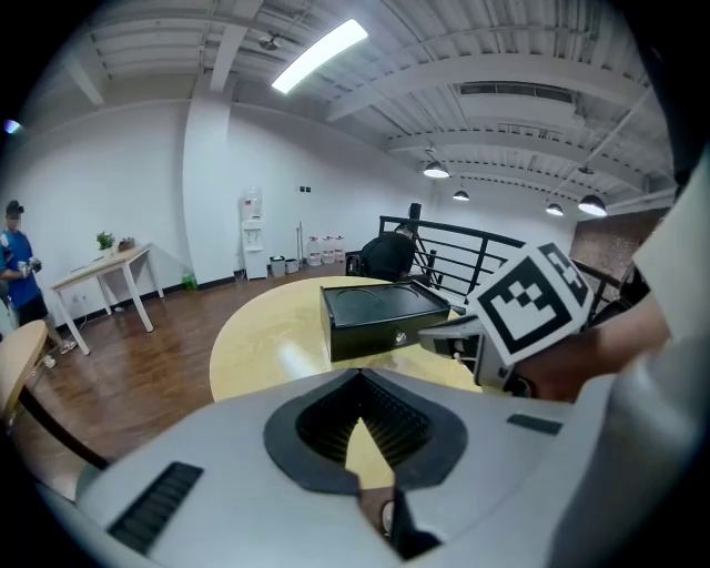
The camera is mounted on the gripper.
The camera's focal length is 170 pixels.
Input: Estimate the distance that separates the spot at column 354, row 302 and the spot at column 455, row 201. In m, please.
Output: 6.28
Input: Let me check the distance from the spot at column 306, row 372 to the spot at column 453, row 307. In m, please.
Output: 1.93
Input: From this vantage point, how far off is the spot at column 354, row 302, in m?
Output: 0.32
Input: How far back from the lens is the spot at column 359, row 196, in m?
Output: 3.42
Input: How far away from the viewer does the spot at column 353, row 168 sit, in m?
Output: 3.04
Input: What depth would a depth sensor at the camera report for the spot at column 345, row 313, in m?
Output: 0.28
